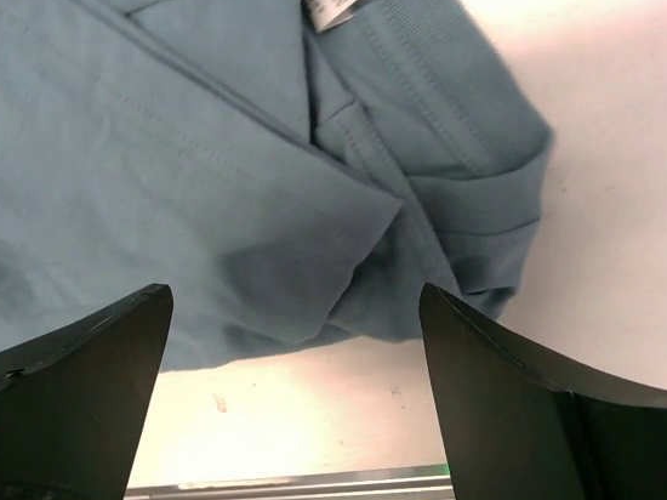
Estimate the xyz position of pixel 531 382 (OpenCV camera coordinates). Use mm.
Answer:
(32, 22, 79)

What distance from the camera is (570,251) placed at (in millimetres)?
179

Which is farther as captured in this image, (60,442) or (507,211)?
(507,211)

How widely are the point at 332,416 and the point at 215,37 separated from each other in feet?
0.59

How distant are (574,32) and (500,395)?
0.392ft

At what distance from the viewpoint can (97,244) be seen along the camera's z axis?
0.653 ft

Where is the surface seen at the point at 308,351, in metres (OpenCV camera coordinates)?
(-0.012, 0.047, 0.221)

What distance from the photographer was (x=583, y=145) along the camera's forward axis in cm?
16.2

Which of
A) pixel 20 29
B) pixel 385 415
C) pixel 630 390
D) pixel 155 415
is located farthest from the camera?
pixel 155 415

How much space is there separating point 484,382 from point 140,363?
86mm

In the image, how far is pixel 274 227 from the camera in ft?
0.56

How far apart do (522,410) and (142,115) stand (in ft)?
0.50

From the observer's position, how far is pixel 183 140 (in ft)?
0.55

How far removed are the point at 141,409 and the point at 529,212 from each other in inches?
5.37

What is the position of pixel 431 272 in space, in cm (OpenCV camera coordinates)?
(3.4, 0.8, 16.7)

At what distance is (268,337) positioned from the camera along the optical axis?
0.636 ft

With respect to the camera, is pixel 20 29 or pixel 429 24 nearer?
pixel 429 24

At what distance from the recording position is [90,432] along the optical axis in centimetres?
9.6

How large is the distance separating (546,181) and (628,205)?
30mm

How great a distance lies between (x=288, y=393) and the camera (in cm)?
23.6

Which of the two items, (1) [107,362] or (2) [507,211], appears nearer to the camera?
(1) [107,362]

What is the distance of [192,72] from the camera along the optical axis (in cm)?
15.8

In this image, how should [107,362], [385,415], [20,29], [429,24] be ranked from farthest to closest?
[385,415] → [20,29] → [429,24] → [107,362]
